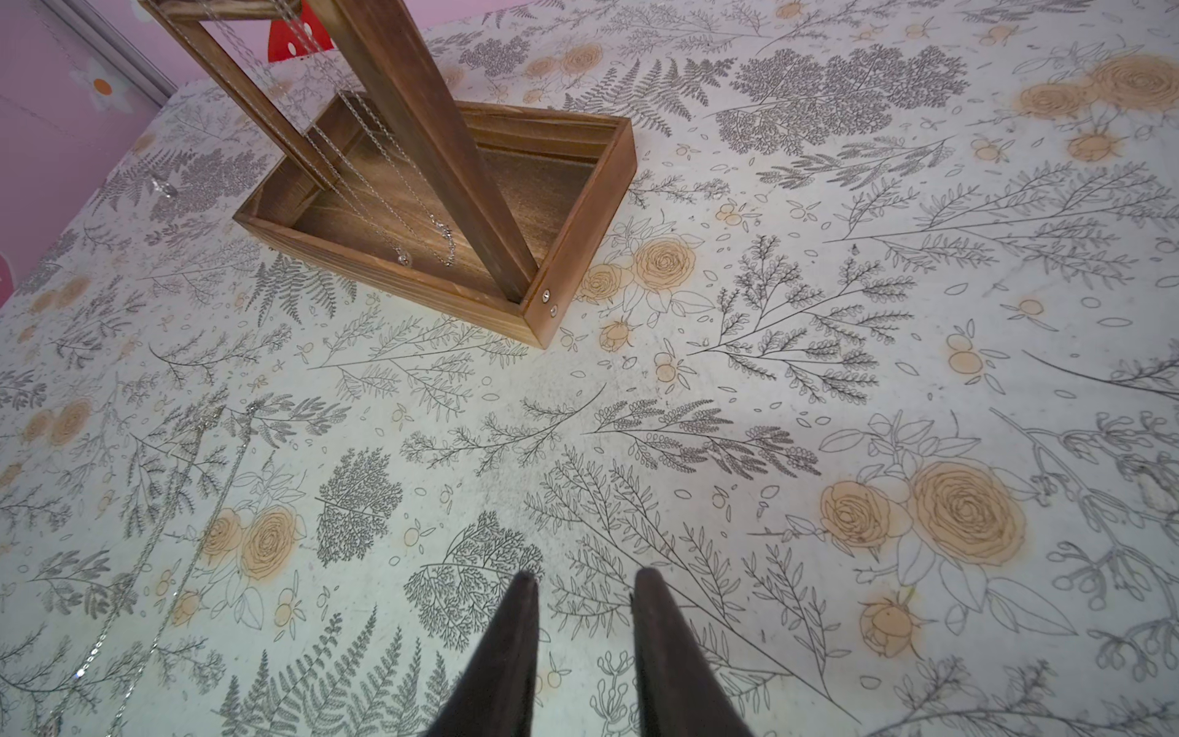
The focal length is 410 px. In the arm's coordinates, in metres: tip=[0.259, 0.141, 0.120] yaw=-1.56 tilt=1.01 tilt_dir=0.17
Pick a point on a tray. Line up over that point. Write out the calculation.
Tray: at (593, 210)
Spot straight below the gripper: (643, 607)
Error right in the picture ≈ -0.014 m
Error up in the picture ≈ 0.205 m
Picture right, in the arm's axes = (cos(yaw), sin(yaw)) = (cos(-1.56), sin(-1.56)) = (0.011, -1.000)
Picture up, in the arm's axes = (-sin(yaw), cos(yaw)) = (1.000, 0.011)
Move = error right × picture right + error up × picture up = -0.014 × (0.011, -1.000) + 0.205 × (1.000, 0.011) = (0.205, 0.016) m
Target = tip + move = (0.259, 0.141) + (0.205, 0.016) = (0.464, 0.157) m
Distance to move = √(0.205² + 0.016²) = 0.206 m
Already lined up (within 0.02 m)? 0.206 ≥ 0.02, so no
